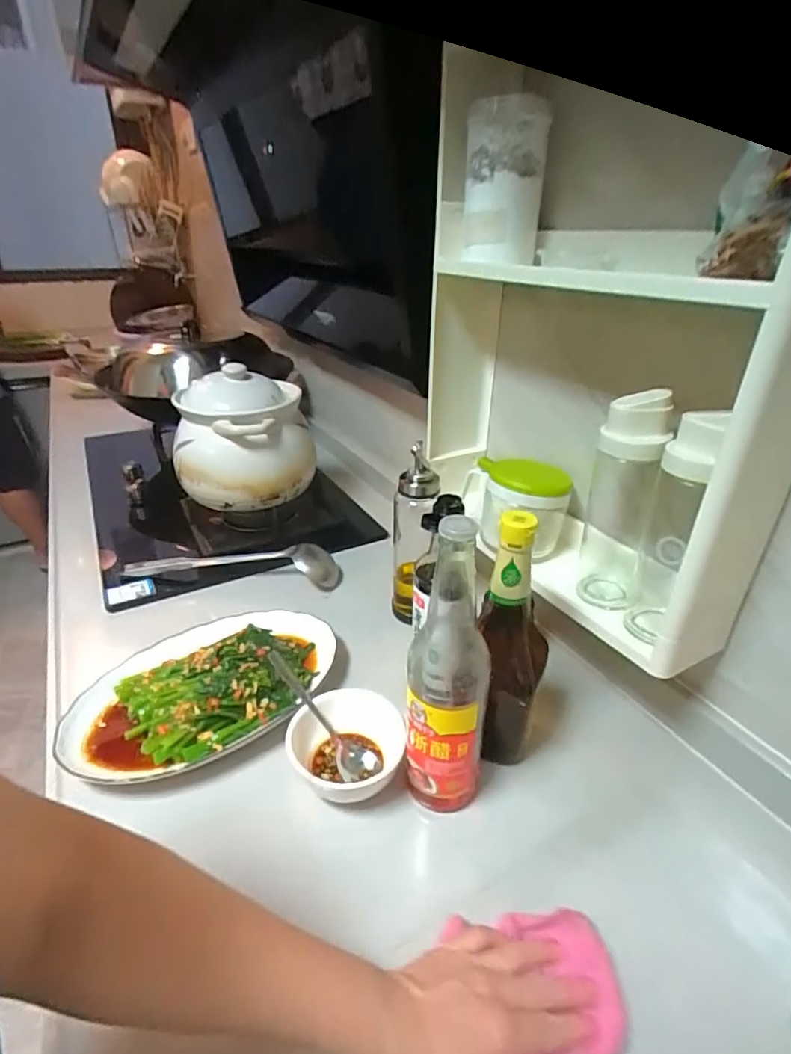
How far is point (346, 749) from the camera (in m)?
0.523
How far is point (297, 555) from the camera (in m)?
0.781
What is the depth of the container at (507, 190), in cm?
51.4
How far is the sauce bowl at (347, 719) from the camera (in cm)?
52.4
